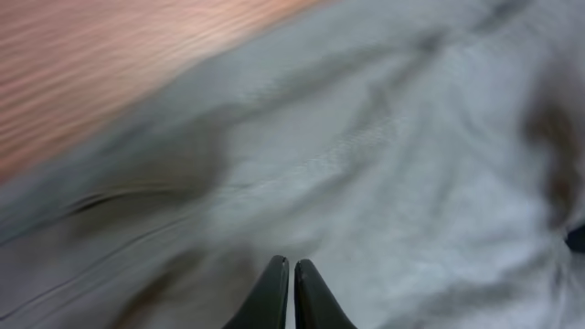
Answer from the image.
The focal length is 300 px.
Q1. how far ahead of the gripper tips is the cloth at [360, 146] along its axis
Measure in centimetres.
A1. 10.8

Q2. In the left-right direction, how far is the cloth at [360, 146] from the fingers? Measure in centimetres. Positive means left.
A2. -4.4

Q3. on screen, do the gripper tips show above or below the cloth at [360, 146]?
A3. below

